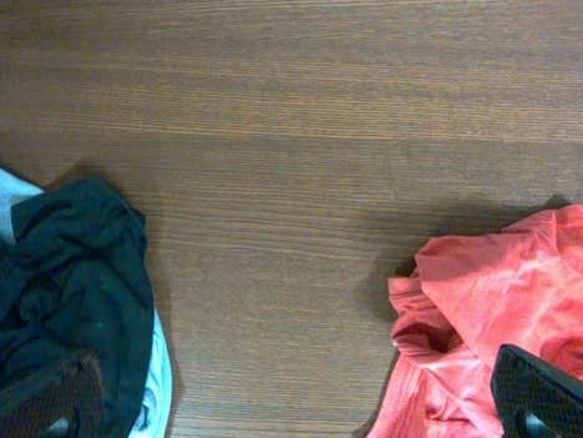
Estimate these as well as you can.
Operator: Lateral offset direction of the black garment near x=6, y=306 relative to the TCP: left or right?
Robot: left
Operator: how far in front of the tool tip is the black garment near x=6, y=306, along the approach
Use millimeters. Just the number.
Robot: 189
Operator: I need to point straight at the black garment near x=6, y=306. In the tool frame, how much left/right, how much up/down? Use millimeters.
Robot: left by 236, then down by 128
